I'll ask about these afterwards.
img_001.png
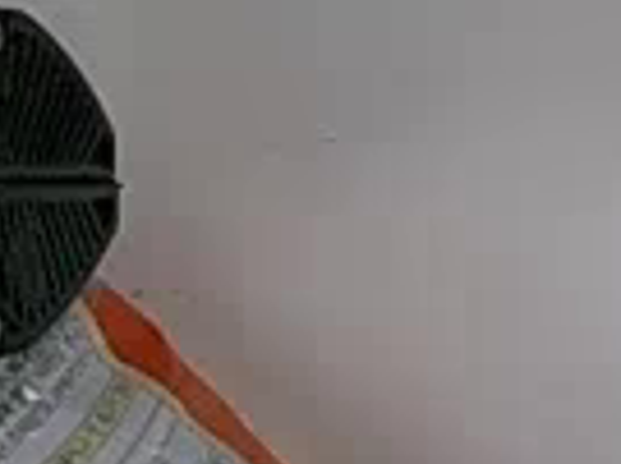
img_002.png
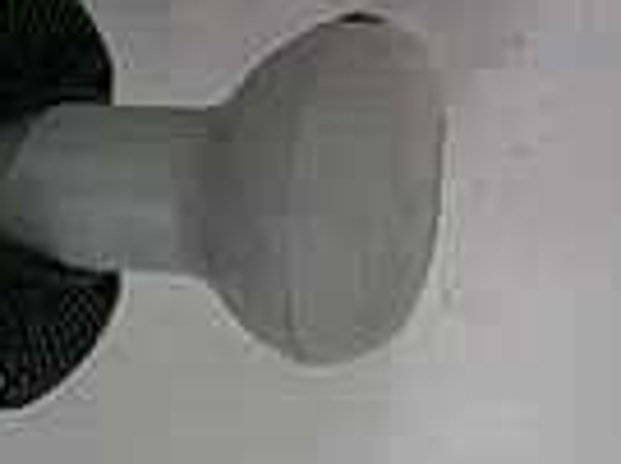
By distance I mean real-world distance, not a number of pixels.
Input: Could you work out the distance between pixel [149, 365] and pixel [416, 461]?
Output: I get 0.103 metres.
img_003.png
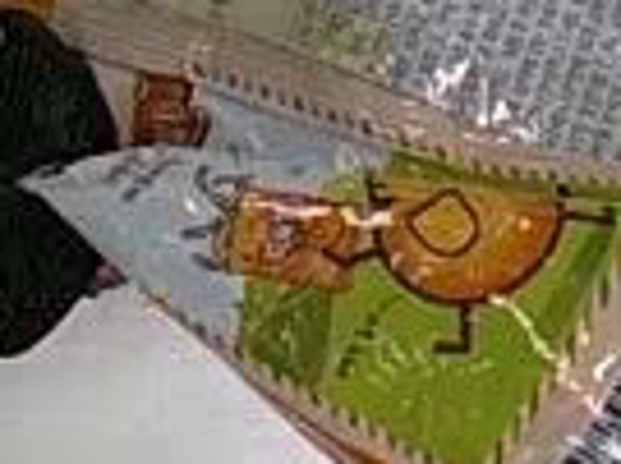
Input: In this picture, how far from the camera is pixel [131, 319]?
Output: Its depth is about 0.432 metres.
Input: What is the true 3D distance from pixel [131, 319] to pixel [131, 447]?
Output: They're about 0.053 metres apart.
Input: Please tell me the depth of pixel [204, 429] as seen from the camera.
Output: Roughly 0.448 metres.
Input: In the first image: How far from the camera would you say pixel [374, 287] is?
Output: I'd estimate 0.268 metres.
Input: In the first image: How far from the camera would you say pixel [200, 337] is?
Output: 0.258 metres from the camera.
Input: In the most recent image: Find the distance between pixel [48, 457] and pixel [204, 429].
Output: It comes to 0.068 metres.
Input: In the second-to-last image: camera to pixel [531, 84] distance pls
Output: Its depth is about 0.331 metres.
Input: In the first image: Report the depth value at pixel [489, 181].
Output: 0.273 metres from the camera.
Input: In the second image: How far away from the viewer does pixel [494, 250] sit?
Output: Around 0.343 metres.
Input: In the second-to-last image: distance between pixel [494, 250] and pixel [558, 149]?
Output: About 0.042 metres.
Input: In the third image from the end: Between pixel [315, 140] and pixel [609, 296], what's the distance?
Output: Close to 0.102 metres.
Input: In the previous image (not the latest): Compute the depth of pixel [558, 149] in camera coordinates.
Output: Roughly 0.341 metres.
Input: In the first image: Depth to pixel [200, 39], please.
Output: 0.245 metres, roughly.
